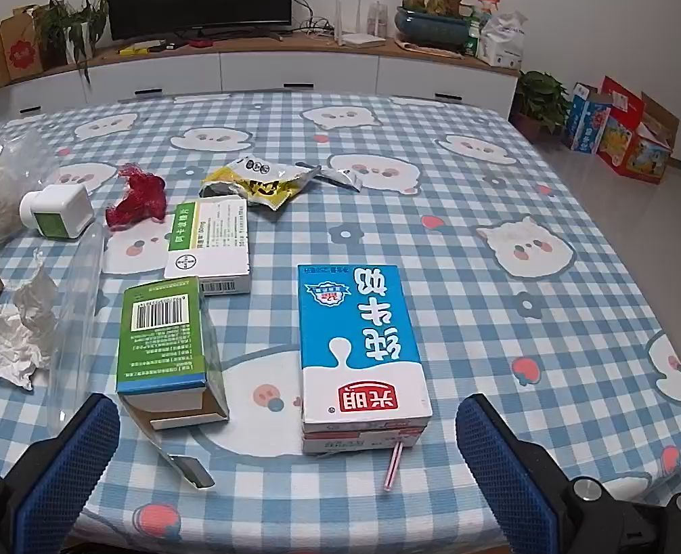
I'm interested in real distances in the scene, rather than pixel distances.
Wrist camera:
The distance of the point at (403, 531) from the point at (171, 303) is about 177mm.
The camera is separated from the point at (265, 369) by 252mm.
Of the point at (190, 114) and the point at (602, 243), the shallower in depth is the point at (602, 243).
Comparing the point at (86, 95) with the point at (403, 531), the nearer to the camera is the point at (403, 531).
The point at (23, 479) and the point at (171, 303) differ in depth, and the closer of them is the point at (23, 479).
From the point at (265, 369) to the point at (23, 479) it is 195mm.
